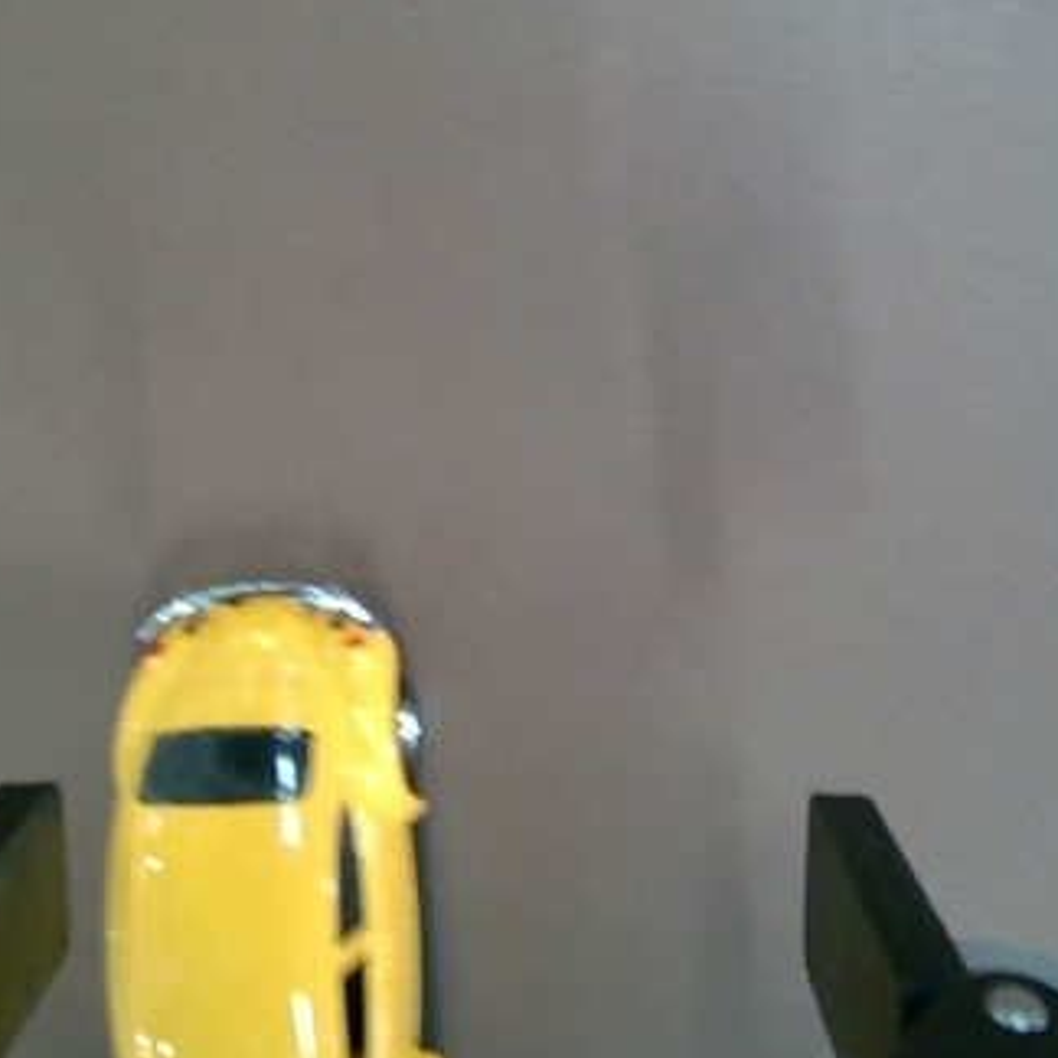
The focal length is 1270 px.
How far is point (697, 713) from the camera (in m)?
0.20
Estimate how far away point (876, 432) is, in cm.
20.1
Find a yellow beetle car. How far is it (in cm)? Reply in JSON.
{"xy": [272, 883], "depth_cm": 17.4}
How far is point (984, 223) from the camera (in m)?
0.20
